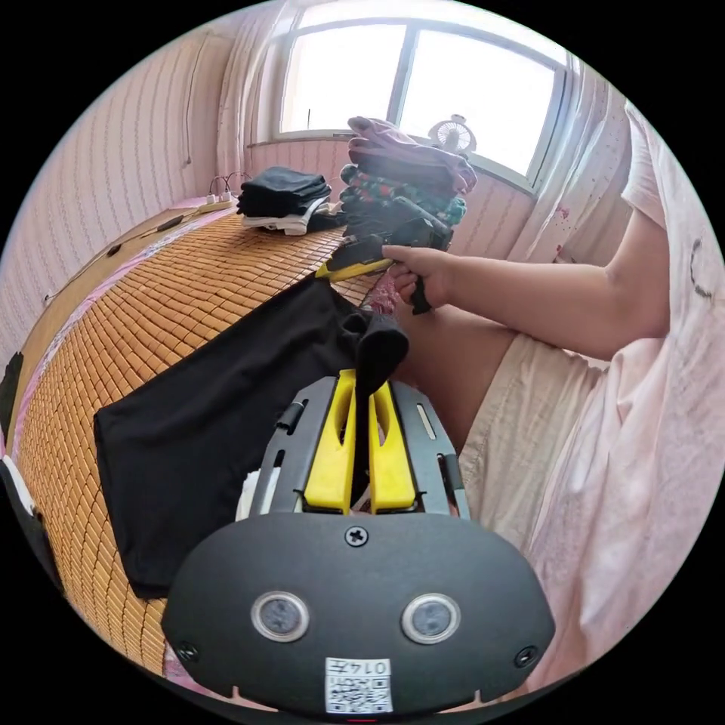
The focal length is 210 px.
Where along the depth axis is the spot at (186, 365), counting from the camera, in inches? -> 9.4 inches
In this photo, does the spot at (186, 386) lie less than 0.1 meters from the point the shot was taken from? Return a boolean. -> False
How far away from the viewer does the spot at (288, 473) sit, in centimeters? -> 6.5 centimeters
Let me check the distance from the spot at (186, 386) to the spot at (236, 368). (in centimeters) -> 7.9 centimeters
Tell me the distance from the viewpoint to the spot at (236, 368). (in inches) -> 9.7 inches
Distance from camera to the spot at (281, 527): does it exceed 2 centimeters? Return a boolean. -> True
